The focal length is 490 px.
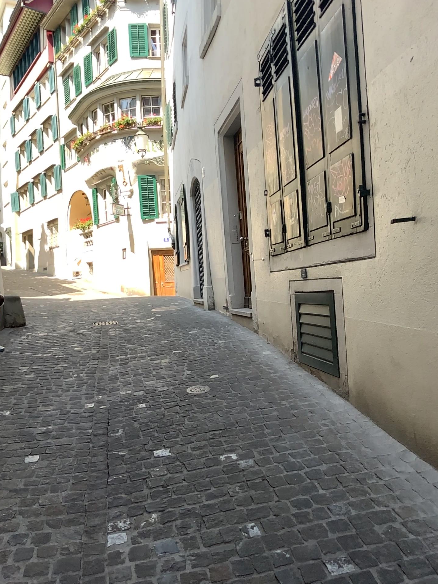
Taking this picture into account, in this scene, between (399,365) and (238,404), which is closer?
(399,365)

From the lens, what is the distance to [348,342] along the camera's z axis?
3.36m

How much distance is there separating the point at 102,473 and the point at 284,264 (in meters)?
2.63

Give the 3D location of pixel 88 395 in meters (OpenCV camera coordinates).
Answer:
(-1.06, 0.84, 3.99)

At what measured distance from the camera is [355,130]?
299 cm

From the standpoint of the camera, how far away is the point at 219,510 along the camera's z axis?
7.45ft

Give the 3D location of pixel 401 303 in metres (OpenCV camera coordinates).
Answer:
(0.98, 0.06, 2.63)

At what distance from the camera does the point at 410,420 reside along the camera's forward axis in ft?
8.71

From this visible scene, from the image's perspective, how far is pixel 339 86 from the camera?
317 centimetres

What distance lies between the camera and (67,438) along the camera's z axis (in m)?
3.15

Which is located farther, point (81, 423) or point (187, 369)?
point (187, 369)

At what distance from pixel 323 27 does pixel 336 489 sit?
2.98m

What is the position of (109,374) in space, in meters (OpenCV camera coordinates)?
(-1.02, 0.76, 4.55)

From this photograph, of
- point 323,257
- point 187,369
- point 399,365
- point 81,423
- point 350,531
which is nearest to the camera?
point 350,531

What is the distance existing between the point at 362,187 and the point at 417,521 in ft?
6.01

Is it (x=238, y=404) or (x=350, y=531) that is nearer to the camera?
(x=350, y=531)

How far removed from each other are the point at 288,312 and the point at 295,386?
0.96 metres

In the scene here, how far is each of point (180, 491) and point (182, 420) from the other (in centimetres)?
90

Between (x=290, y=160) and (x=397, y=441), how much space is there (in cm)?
243

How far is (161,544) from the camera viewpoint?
206 centimetres

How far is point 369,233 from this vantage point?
2.95 metres

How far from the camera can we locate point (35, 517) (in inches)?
90.8

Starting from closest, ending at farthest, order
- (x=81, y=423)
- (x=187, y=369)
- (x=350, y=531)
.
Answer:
1. (x=350, y=531)
2. (x=81, y=423)
3. (x=187, y=369)
